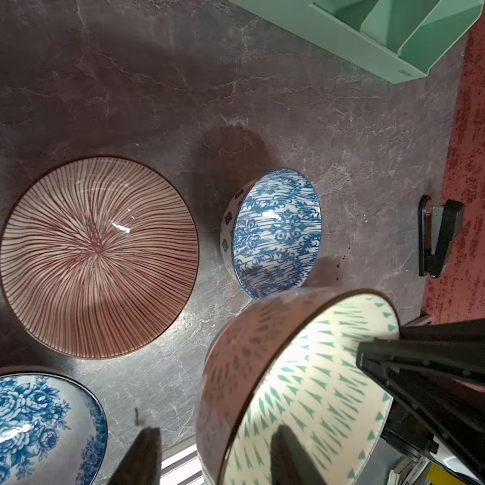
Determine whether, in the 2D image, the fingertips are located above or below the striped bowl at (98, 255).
below
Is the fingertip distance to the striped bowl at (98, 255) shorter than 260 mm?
yes
